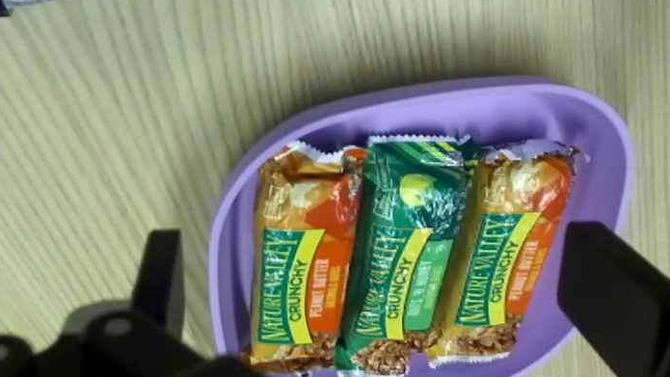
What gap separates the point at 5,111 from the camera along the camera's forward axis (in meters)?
0.25

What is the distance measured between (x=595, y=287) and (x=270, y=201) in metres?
0.15

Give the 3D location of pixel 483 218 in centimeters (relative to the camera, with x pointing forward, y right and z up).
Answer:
(30.9, 6.1, -1.3)

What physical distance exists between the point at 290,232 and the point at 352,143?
4.5 centimetres

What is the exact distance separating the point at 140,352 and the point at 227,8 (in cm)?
17.3

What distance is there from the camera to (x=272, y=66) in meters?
0.27

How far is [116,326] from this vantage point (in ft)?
0.37

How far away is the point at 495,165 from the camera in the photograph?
0.999 feet

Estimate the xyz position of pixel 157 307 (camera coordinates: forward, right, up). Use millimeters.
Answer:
(124, -32, -21)

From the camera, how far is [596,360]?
442 mm

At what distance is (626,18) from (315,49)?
12.8 cm

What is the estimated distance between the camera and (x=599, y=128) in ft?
0.99

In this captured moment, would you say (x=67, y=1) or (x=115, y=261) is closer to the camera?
(x=67, y=1)

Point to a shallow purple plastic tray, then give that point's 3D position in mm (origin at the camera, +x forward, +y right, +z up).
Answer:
(603, 167), at (316, 111, 9)

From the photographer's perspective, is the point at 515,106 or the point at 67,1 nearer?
the point at 67,1

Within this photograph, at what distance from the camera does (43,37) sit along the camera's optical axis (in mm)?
240

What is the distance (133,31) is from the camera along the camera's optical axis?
0.25 meters

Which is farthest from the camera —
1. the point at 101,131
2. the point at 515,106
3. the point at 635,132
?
the point at 635,132
